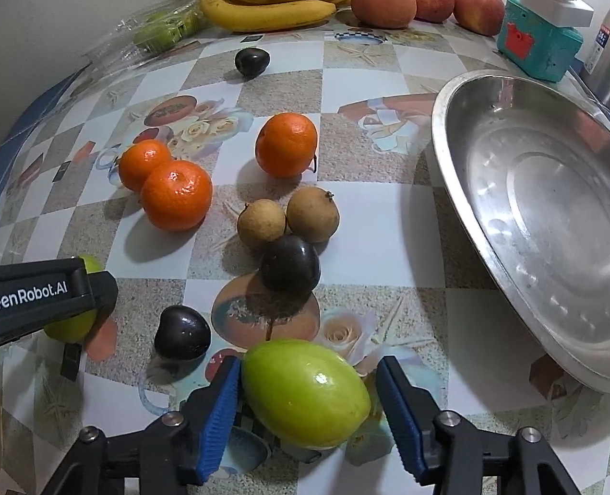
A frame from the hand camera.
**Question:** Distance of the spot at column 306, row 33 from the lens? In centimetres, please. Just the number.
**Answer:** 25.7

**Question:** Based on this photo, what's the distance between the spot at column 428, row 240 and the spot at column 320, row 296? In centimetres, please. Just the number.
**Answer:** 6.4

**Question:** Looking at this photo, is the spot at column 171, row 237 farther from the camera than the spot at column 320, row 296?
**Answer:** Yes.

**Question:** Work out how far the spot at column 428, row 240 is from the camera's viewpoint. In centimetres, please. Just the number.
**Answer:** 14.5

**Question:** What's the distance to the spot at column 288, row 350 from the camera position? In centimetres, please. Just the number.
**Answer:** 10.1

